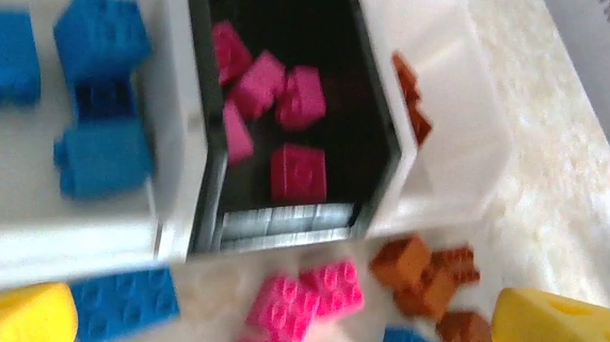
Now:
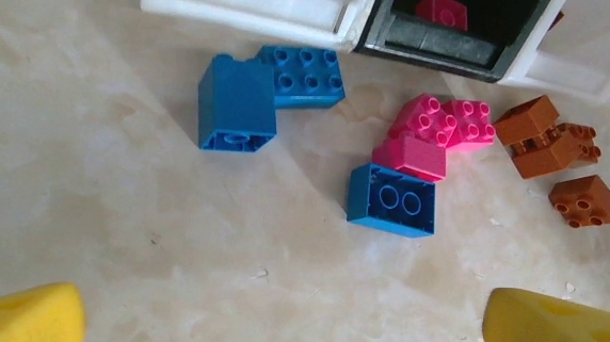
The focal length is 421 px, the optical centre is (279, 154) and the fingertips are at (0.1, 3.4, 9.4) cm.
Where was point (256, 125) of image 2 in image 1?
out of view
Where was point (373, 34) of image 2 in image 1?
[204, 239]
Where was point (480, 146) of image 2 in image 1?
[350, 309]
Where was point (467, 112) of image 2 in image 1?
[330, 283]
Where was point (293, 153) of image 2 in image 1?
out of view
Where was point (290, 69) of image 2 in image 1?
[105, 304]
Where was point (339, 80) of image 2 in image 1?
[169, 299]
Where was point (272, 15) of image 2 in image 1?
[72, 257]
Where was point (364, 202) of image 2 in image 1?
out of view
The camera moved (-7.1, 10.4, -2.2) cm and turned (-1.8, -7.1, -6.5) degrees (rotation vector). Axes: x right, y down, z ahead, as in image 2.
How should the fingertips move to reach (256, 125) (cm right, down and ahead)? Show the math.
Same point in image 1: out of view, so can't triangulate
Estimated depth ≈ 20.3 cm
Right of the camera = (x − centre x) × depth / focal length = (256 − 279) × 20.3 / 421 = -1.1 cm
Down from the camera = (y − centre y) × depth / focal length = (125 − 154) × 20.3 / 421 = -1.4 cm
Offset = (right, down, depth) − fingertips = (-1.1, -1.4, 20.3) − (0.1, 3.4, 9.4) = (-1.2, -4.8, 10.9) cm
If I closed now, would that point be between the fingertips? no
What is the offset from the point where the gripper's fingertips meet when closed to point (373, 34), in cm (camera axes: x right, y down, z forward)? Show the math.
Same point in image 1: (204, 239)
Lens distortion: small
With the camera's turn undone = (204, 239) rotated by (1.8, 7.1, 6.5) degrees = (249, 218)
Parallax in y = 218 − 34 = 184 px
Pixels from centre = 218 − 154 = 64 px
Depth = (focal length × move down − pixels from centre × move ahead) / parallax = (421 × 10.4 − 64 × (-2.2)) / 184 = (4378.4 − (-140.8)) / 184 = 4519.2 / 184 = 24.6 cm
Right of the camera = (x − centre x) × depth / focal length = (373 − 279) × 24.6 / 421 = 5.5 cm
Down from the camera = (y − centre y) × depth / focal length = (34 − 154) × 24.6 / 421 = -7.0 cm
Offset = (right, down, depth) − fingertips = (5.5, -7.0, 24.6) − (0.1, 3.4, 9.4) = (5.4, -10.4, 15.2) cm
If I closed now, would that point be between the fingertips? no
